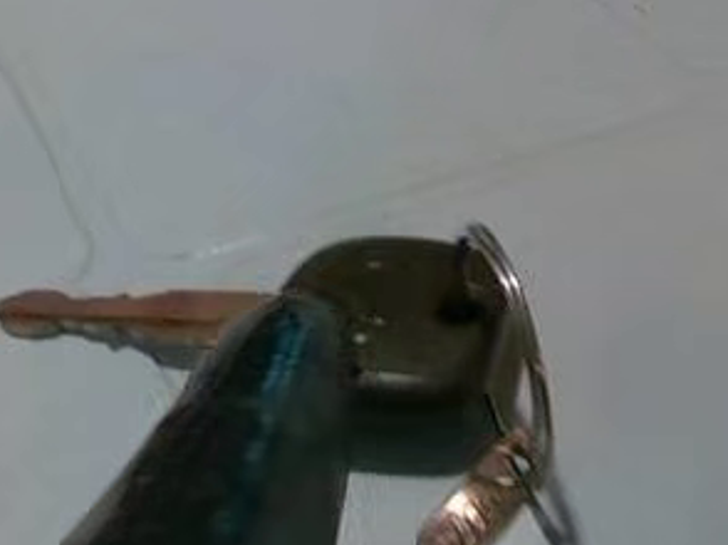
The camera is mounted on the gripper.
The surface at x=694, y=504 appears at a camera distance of twelve centimetres.
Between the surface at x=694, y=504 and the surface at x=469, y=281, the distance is four centimetres.
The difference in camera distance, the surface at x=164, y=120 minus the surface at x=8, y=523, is six centimetres.
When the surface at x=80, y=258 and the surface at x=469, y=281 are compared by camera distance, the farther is the surface at x=80, y=258.
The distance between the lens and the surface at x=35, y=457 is fourteen centimetres.
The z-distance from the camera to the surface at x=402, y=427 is thirteen centimetres.
